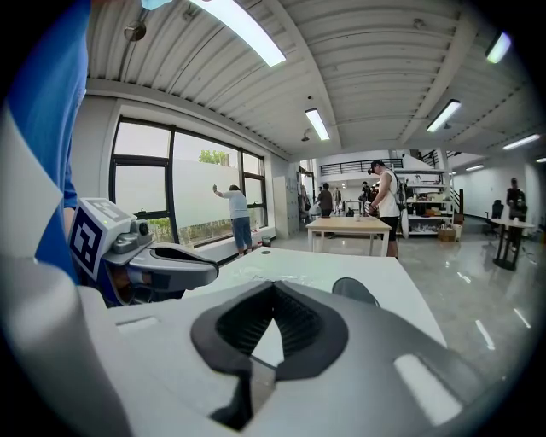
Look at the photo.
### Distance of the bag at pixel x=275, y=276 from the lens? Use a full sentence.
The bag at pixel x=275, y=276 is at a depth of 0.51 m.

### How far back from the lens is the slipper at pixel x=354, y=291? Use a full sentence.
Looking through the camera, the slipper at pixel x=354, y=291 is about 0.29 m away.

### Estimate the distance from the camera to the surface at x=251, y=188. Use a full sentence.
The distance from the camera to the surface at x=251, y=188 is 3.51 m.

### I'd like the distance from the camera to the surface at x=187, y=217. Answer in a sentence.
The camera's distance to the surface at x=187, y=217 comes out to 2.05 m.

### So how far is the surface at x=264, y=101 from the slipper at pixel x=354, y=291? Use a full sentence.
The actual distance between the surface at x=264, y=101 and the slipper at pixel x=354, y=291 is close to 2.80 m.

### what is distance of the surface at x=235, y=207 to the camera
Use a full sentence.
The surface at x=235, y=207 appears at a camera distance of 2.42 m.

